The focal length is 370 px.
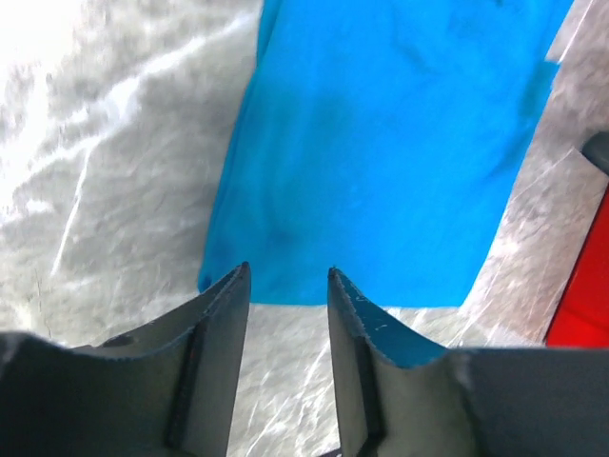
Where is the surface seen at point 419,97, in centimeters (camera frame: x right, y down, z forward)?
(7.0, -8.0, 22.3)

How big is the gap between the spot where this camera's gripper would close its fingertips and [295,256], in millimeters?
68

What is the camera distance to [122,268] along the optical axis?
6.84 inches

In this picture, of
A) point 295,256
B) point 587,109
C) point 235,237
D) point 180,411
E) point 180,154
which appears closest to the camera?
point 180,411

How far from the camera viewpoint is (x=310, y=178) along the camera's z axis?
203 mm

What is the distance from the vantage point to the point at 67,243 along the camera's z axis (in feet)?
0.52

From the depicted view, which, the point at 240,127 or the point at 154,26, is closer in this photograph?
the point at 154,26

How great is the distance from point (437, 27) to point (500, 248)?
0.20 meters

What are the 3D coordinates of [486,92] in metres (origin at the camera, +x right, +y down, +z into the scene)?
(0.125, -0.094, 0.251)

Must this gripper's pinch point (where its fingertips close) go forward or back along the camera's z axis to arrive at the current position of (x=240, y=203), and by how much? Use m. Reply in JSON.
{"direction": "forward", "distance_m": 0.039}

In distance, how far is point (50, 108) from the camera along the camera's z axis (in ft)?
0.46

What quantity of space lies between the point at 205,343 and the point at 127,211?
107 millimetres

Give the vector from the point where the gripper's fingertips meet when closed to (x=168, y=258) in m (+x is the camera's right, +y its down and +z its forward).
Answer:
(-0.060, -0.004, 0.034)

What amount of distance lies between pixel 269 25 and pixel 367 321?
0.14 meters

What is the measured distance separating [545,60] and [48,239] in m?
0.33

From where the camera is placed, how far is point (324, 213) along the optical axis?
0.22 meters

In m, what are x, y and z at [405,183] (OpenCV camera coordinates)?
(0.066, -0.031, 0.240)

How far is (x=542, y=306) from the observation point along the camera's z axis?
16.41 inches

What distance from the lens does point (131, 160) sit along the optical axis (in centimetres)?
16.0

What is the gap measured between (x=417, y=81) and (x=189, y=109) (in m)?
0.13

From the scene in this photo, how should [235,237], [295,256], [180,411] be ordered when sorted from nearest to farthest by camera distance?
[180,411] < [235,237] < [295,256]

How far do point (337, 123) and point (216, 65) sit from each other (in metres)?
0.07

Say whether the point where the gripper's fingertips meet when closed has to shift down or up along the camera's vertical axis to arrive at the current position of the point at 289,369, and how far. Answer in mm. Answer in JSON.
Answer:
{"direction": "down", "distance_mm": 77}

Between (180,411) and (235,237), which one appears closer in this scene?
(180,411)

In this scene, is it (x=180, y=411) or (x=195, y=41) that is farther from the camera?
(x=195, y=41)

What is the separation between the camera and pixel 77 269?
0.16 metres

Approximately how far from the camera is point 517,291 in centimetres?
37.4
